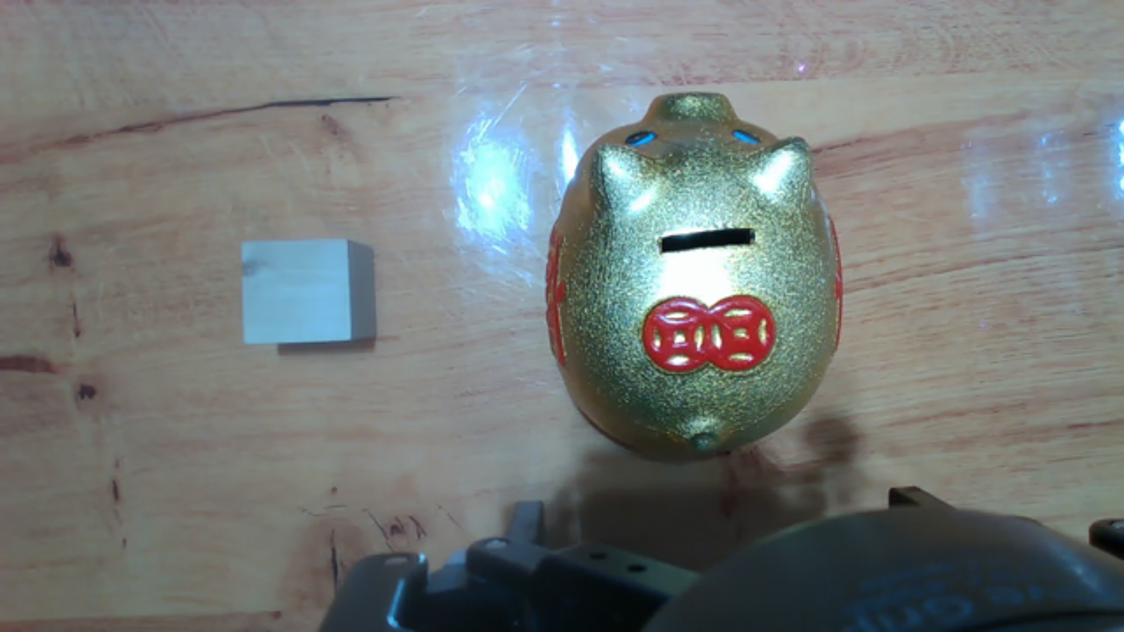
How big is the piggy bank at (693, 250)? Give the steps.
Actual span: about 16.0 cm
Edge pixels: (693, 93), (693, 457)
Apparent span = 457 - 93 = 364 px
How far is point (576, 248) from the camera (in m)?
0.331
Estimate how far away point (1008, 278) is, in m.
0.426
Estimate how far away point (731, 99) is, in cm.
42.4
